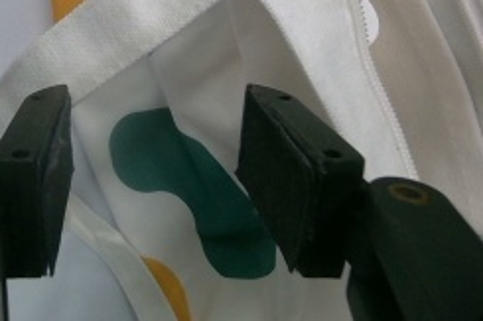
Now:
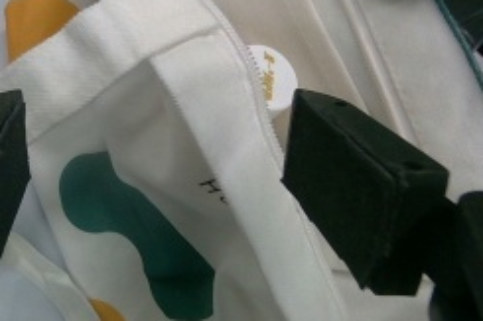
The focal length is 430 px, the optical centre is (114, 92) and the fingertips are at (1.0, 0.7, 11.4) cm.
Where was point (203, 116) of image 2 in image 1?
[307, 40]
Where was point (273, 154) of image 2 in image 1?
[372, 88]
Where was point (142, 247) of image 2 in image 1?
[196, 205]
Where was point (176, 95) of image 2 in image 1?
[279, 18]
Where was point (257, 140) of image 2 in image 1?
[358, 71]
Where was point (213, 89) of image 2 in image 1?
[316, 14]
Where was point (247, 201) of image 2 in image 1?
[355, 133]
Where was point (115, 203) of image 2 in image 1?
[167, 162]
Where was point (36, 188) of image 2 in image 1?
[85, 148]
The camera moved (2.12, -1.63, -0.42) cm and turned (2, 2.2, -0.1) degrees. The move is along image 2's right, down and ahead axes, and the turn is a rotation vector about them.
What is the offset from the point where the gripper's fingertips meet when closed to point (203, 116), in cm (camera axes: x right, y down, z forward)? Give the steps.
Same point in image 1: (307, 40)
Lens distortion: small
With the camera's turn undone = (307, 40) rotated by (-2, -2.2, 0.1) degrees = (287, 56)
Parallax in x = 287 - 203 = 84 px
Pixels from centre = 287 - 114 = 173 px
Depth = (focal length * move right - pixels from centre * move ahead) / parallax = (430 * 2.12 - 173 * (-0.42)) / 84 = (911.6 - (-72.66)) / 84 = 984.26 / 84 = 11.7 cm
Right of the camera = (x - centre x) * depth / focal length = (203 - 114) * 11.7 / 430 = 2.4 cm
Down from the camera = (y - centre y) * depth / focal length = (116 - 92) * 11.7 / 430 = 0.7 cm
From the fingertips = (right, down, depth) - fingertips = (2.4, 0.7, 11.7) - (1.0, 0.7, 11.4) = (1.4, 0.0, 0.3) cm
Would the fingertips close on that exact spot? yes
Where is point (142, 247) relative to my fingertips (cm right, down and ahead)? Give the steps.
Same point in image 1: (196, 205)
Lens distortion: small
With the camera's turn undone = (196, 205) rotated by (-2, -2.2, 0.1) degrees = (180, 221)
Parallax in x = 180 - 142 = 38 px
Pixels from centre = 180 - 114 = 66 px
Depth = (focal length * move right - pixels from centre * move ahead) / parallax = (430 * 2.12 - 66 * (-0.42)) / 38 = (911.6 - (-27.72)) / 38 = 939.32 / 38 = 24.7 cm
Right of the camera = (x - centre x) * depth / focal length = (142 - 114) * 24.7 / 430 = 1.6 cm
Down from the camera = (y - centre y) * depth / focal length = (247 - 92) * 24.7 / 430 = 8.9 cm
From the fingertips = (right, down, depth) - fingertips = (1.6, 8.9, 24.7) - (1.0, 0.7, 11.4) = (0.6, 8.2, 13.3) cm
Would the fingertips close on that exact spot? no
